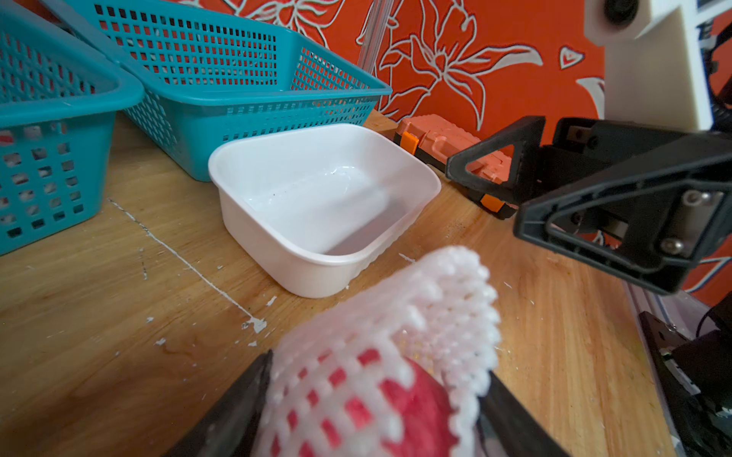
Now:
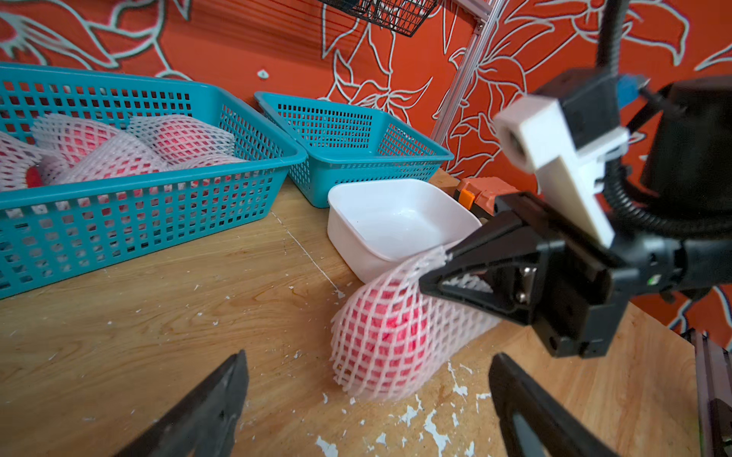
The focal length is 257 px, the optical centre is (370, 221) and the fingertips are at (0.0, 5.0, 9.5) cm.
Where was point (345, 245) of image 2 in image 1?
[253, 242]
